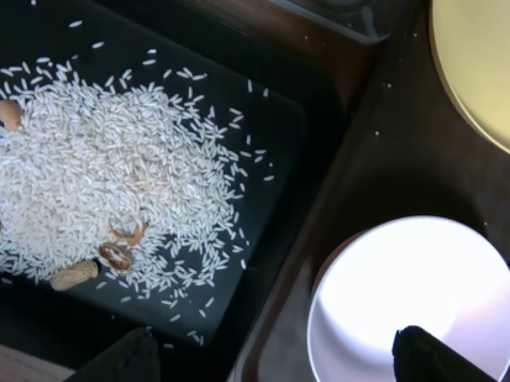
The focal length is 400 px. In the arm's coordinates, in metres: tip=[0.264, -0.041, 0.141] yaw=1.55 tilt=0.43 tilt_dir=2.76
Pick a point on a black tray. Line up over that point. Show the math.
Black tray: pixel (57, 325)
Going straight down, the gripper lands at: (232, 248)
Error right in the picture ≈ -0.097 m
Error up in the picture ≈ -0.040 m
Picture right, in the arm's axes = (cos(yaw), sin(yaw)) = (cos(1.55), sin(1.55)) = (0.021, 1.000)
Picture up, in the arm's axes = (-sin(yaw), cos(yaw)) = (-1.000, 0.021)
Move = error right × picture right + error up × picture up = -0.097 × (0.021, 1.000) + (-0.040) × (-1.000, 0.021) = (0.038, -0.098) m
Target = tip + move = (0.264, -0.041) + (0.038, -0.098) = (0.302, -0.139) m
Distance to move = √(0.038² + (-0.098)²) = 0.105 m
Already lined up (within 0.02 m)? 0.105 ≥ 0.02, so no
